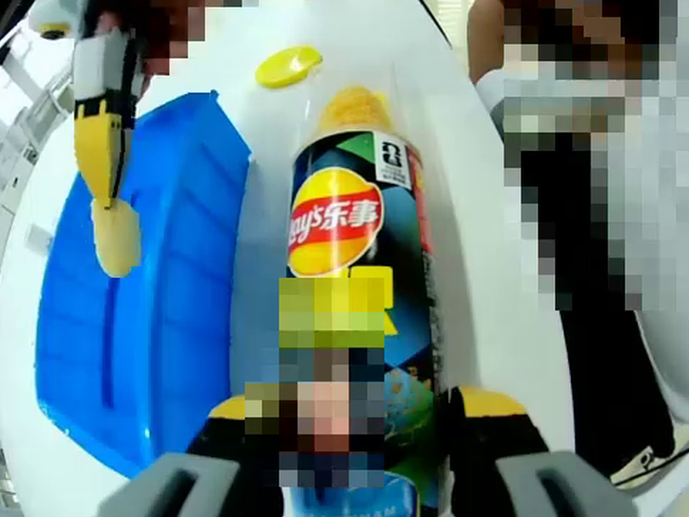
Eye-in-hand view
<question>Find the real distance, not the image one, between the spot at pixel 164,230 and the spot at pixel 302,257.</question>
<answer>I'd say 7.1 cm.</answer>
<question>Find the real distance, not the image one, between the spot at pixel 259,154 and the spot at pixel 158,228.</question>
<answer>I'd say 12.7 cm.</answer>
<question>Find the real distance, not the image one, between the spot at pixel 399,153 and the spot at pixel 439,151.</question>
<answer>I'd say 8.2 cm.</answer>
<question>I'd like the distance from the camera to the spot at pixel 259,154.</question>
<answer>Close to 22.5 cm.</answer>
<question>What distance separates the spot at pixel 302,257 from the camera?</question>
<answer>Estimated at 11.0 cm.</answer>
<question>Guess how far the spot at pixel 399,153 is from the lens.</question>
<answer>Approximately 12.1 cm.</answer>
